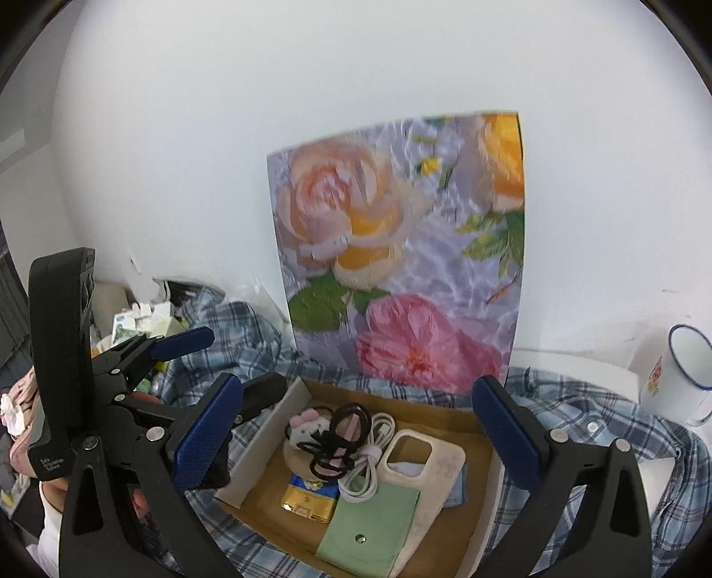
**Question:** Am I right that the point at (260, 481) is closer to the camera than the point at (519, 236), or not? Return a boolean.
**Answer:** False

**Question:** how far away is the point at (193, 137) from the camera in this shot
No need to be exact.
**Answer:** 14in.

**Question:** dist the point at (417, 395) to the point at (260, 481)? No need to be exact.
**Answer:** 8in.

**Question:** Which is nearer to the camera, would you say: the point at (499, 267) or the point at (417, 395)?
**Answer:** The point at (499, 267).

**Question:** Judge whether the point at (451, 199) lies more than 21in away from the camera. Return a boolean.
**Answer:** False

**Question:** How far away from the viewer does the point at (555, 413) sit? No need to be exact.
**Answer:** 8in.

